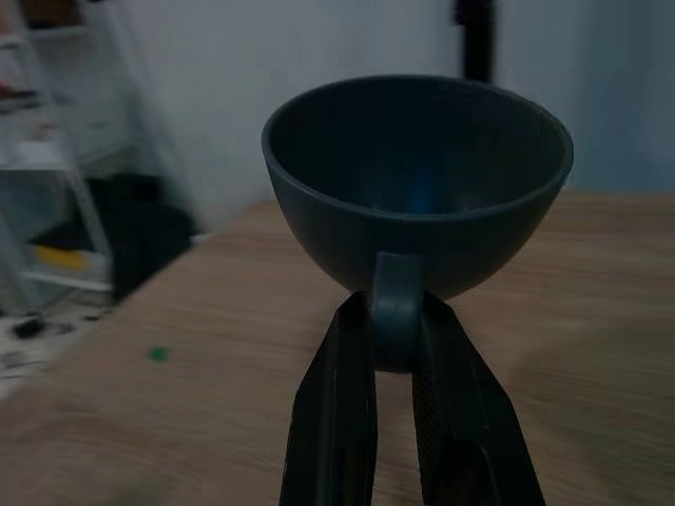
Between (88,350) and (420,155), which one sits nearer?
(420,155)

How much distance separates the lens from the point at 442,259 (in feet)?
0.333

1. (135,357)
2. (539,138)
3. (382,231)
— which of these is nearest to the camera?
(382,231)

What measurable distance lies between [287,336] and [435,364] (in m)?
0.195

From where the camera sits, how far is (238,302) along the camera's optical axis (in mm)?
302

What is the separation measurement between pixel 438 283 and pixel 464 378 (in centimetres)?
3.9

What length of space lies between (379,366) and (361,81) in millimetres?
110

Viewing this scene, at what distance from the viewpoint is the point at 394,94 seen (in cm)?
16.4

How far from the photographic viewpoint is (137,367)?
0.257 meters

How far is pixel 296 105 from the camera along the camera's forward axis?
0.466 ft

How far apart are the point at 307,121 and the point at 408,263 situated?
0.238ft

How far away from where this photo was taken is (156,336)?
28.1 centimetres

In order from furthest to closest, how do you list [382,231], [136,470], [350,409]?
[136,470] → [382,231] → [350,409]

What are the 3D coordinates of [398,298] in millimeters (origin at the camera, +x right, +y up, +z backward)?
(13, -11, -90)

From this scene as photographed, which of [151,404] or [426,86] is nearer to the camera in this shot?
[426,86]

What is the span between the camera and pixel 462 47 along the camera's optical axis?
0.667 m

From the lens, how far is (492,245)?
0.103 m

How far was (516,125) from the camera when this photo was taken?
0.144 metres

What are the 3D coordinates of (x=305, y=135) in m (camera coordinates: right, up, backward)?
(-0.011, 0.038, -0.147)

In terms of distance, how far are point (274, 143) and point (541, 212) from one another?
0.255 feet

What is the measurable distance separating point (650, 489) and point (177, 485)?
0.188 m

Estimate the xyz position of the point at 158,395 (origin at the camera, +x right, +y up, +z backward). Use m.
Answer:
(-0.100, -0.083, -0.236)

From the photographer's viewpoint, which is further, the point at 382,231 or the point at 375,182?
the point at 375,182
